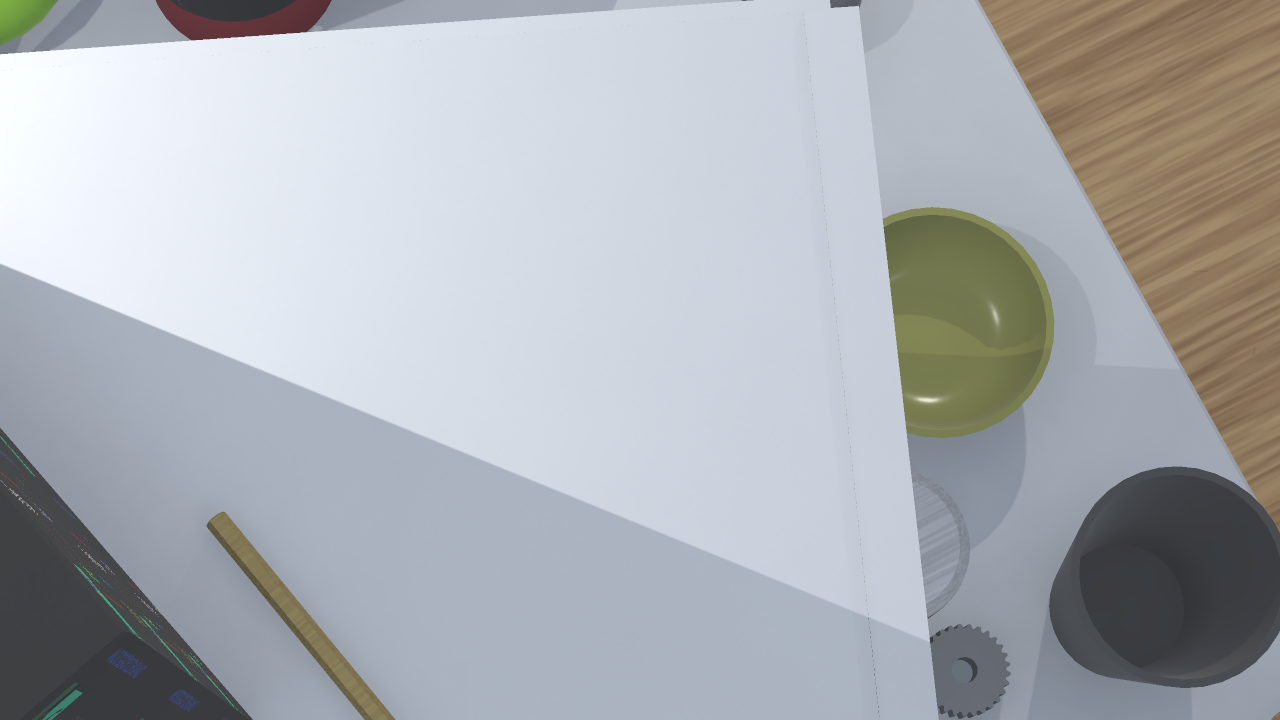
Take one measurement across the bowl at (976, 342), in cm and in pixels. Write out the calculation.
Physical size ≈ 8.4 cm
Opposite edges: (961, 211), (986, 427)
Size in the image = √((986 − 961)² + (427 − 211)²) = 217 px
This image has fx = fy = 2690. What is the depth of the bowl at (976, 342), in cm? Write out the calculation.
Depth = focal length × physical size / size in the image = 2690 × 8.4 / 217 = 104.1 cm
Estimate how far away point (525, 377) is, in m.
0.622
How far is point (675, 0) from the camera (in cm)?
106.7
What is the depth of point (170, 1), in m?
1.017
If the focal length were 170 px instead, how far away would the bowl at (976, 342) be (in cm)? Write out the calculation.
Depth = focal length × physical size / size in the image = 170 × 8.4 / 217 = 6.6 cm
